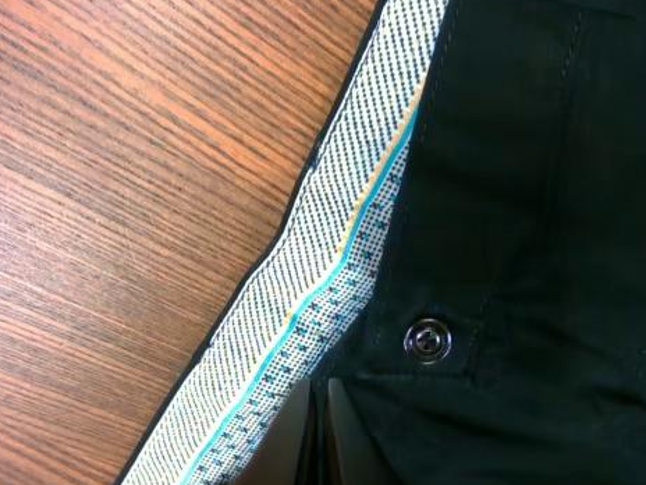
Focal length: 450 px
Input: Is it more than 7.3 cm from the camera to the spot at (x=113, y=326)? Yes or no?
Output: yes
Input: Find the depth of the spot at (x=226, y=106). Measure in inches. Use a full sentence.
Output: Along the camera's viewing axis, the spot at (x=226, y=106) is 5.1 in out.
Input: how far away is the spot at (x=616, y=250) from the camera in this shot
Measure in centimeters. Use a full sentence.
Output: From the lens, the spot at (x=616, y=250) is about 15.2 cm away.
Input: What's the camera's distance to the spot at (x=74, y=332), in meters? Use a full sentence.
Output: The spot at (x=74, y=332) has a depth from the camera of 0.151 m.
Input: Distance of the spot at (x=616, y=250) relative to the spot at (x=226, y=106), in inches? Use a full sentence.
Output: As the crow flies, the spot at (x=226, y=106) to the spot at (x=616, y=250) is 5.4 in.
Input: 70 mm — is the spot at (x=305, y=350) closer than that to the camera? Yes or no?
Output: no
